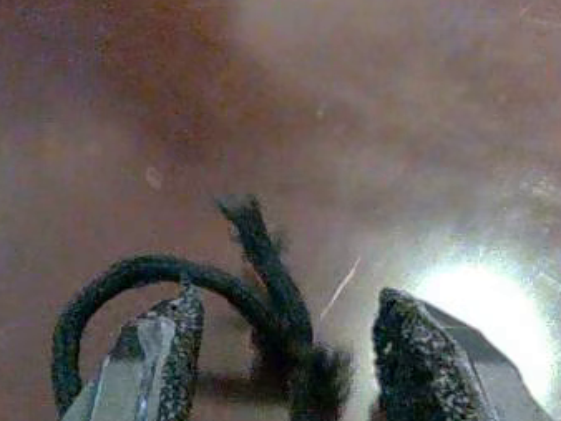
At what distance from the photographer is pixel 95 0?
21.7cm

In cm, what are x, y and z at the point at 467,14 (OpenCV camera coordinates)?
(4.9, -5.2, 18.5)

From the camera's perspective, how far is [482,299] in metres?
0.13

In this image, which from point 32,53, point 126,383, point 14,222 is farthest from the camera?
point 32,53

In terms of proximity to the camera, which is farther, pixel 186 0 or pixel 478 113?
pixel 186 0

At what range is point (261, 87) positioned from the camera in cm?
17.5

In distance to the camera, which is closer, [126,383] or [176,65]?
[126,383]

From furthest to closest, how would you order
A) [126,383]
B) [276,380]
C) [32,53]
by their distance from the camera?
[32,53] → [276,380] → [126,383]

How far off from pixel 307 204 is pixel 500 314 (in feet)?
0.15

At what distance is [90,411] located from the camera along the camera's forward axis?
7.8cm

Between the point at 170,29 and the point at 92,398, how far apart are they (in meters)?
0.14

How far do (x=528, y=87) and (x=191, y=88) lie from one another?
82 millimetres

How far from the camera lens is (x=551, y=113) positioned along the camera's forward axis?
157mm

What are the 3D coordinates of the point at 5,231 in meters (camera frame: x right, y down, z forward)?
(-0.064, 0.005, 0.152)

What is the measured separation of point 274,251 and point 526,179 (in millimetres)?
56

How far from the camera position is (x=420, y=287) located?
13.0cm

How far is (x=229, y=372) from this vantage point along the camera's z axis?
0.12 meters

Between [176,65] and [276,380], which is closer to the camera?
[276,380]

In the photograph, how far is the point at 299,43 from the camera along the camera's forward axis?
0.607 ft

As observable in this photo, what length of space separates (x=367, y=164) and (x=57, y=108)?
0.09m

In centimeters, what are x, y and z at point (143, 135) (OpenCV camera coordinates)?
(-3.4, -1.9, 16.8)

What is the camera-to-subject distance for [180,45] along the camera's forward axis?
192 millimetres
